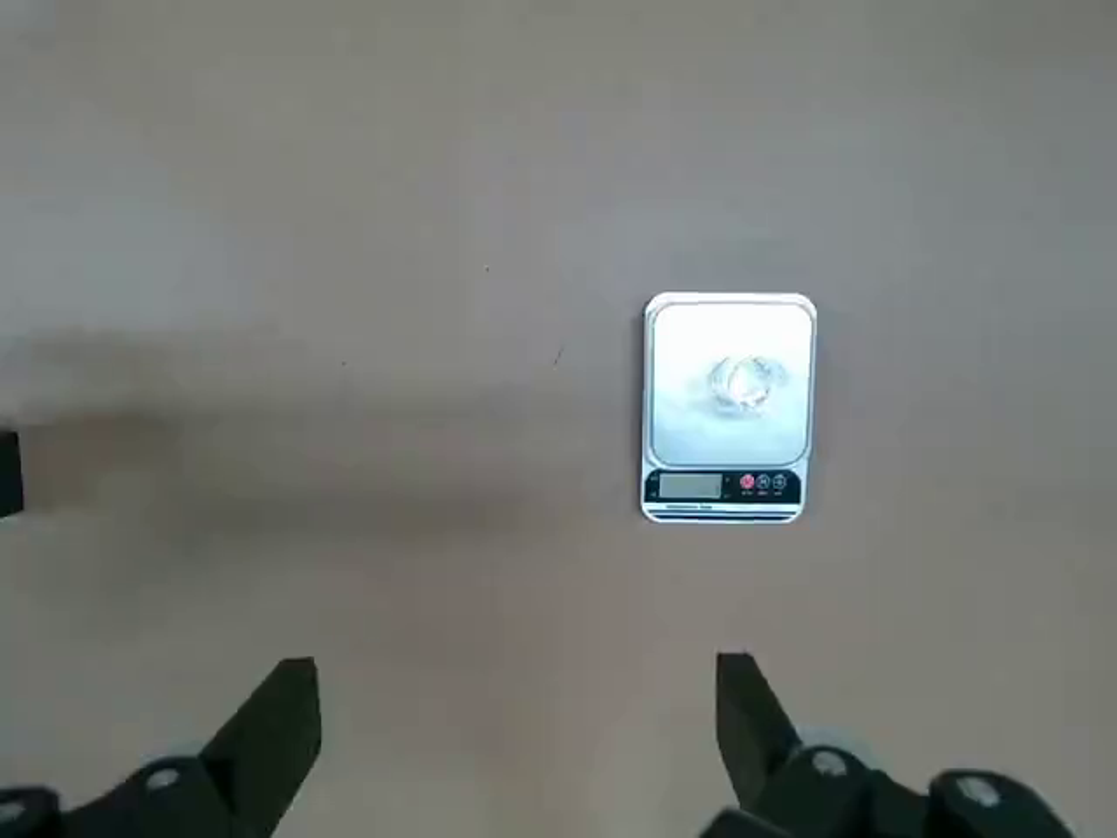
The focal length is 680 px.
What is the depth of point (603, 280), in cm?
59.7
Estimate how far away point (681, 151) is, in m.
0.580
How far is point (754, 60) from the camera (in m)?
0.569
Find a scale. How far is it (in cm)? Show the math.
Position in the image: (726, 357)
Edges: (726, 521), (731, 294)
Size in pixels = √((731 - 726)² + (521 - 294)²) = 227 px
Physical size ≈ 20.0 cm
Distance = focal length · physical size / size in pixels = 680 · 20.0 / 227 = 59.9 cm
